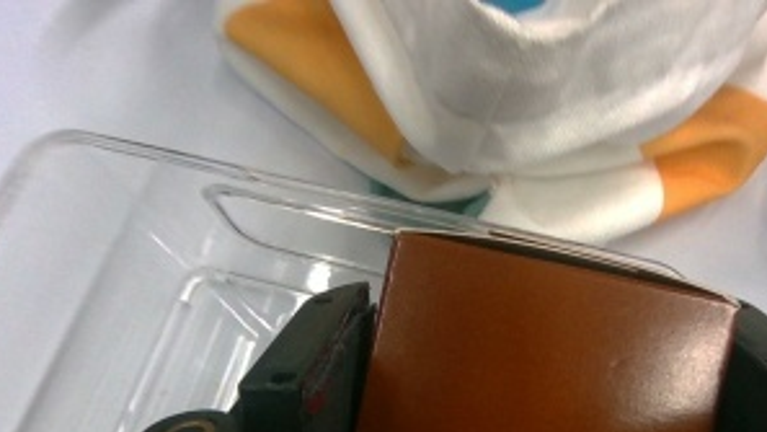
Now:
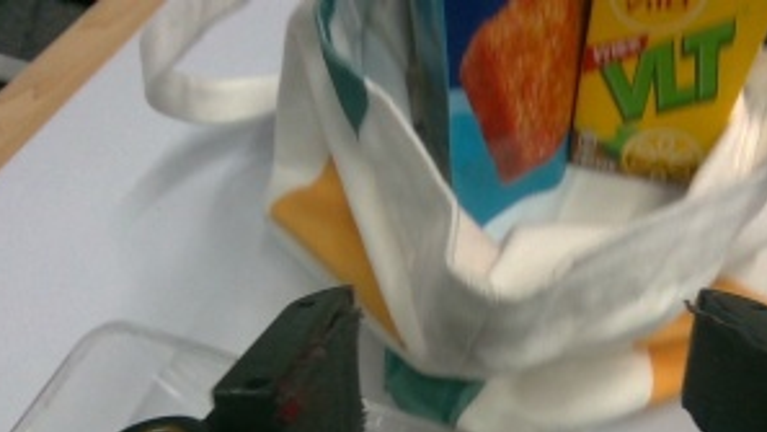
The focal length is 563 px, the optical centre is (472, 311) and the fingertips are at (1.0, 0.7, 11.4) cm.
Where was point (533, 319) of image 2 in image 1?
[560, 83]
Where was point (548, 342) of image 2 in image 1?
[569, 129]
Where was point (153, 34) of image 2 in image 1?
out of view
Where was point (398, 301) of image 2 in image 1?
[397, 95]
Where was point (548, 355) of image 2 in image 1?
[568, 146]
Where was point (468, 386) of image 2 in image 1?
[474, 202]
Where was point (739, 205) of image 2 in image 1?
out of view
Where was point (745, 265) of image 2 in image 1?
[755, 68]
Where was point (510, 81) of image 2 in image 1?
out of view
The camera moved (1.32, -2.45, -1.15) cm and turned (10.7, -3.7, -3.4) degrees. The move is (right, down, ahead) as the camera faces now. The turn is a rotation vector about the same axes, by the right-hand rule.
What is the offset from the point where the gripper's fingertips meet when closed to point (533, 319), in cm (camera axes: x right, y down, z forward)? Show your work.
Same point in image 1: (560, 83)
Lens distortion: small
Without the rotation = (560, 83) rotated by (-10.7, 3.7, 3.4) degrees = (602, 202)
Shift in y = 202 - 319 = -117 px
Pixels from centre = 202 - 311 = -109 px
Depth = (focal length * move down - pixels from centre * move ahead) / shift = (563 * (-2.45) - (-109) * (-1.15)) / (-117) = (-1379.35 - 125.35) / (-117) = -1504.7 / (-117) = 12.9 cm
Right of the camera = (x - centre x) * depth / focal length = (533 - 472) * 12.9 / 563 = 1.4 cm
Down from the camera = (y - centre y) * depth / focal length = (319 - 311) * 12.9 / 563 = 0.2 cm
From the fingertips = (right, down, depth) - fingertips = (1.4, 0.2, 12.9) - (1.0, 0.7, 11.4) = (0.4, -0.5, 1.5) cm
If I closed now, would that point be between the fingertips? no
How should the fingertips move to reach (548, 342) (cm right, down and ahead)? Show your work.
Same point in image 1: (569, 129)
Lens distortion: small
Without the rotation = (569, 129) rotated by (-10.7, 3.7, 3.4) degrees = (610, 245)
Shift in y = 245 - 342 = -97 px
Pixels from centre = 245 - 311 = -66 px
Depth = (focal length * move down - pixels from centre * move ahead) / shift = (563 * (-2.45) - (-66) * (-1.15)) / (-97) = (-1379.35 - 75.9) / (-97) = -1455.25 / (-97) = 15.0 cm
Right of the camera = (x - centre x) * depth / focal length = (548 - 472) * 15.0 / 563 = 2.0 cm
Down from the camera = (y - centre y) * depth / focal length = (342 - 311) * 15.0 / 563 = 0.8 cm
From the fingertips = (right, down, depth) - fingertips = (2.0, 0.8, 15.0) - (1.0, 0.7, 11.4) = (1.0, 0.1, 3.6) cm
If I closed now, would that point be between the fingertips? no
